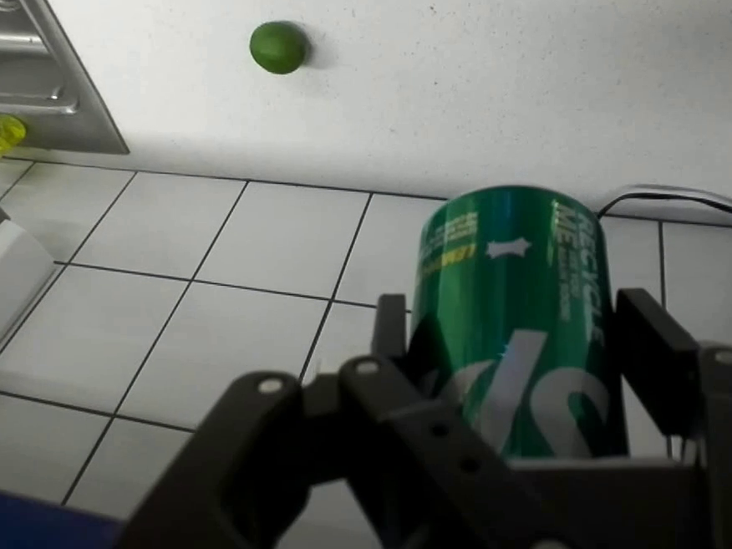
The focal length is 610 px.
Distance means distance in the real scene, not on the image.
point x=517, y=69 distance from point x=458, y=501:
682mm
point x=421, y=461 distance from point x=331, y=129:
789mm
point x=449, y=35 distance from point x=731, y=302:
464mm
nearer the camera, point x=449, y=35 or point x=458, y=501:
Point x=458, y=501
